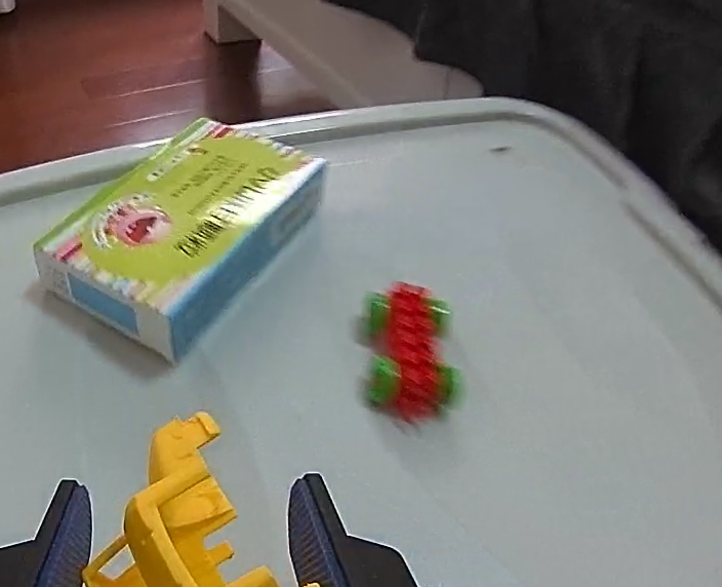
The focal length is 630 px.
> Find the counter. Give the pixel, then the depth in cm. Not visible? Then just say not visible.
[549, 521], 24.3 cm
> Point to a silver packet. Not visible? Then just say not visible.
not visible
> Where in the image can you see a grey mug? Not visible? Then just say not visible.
not visible
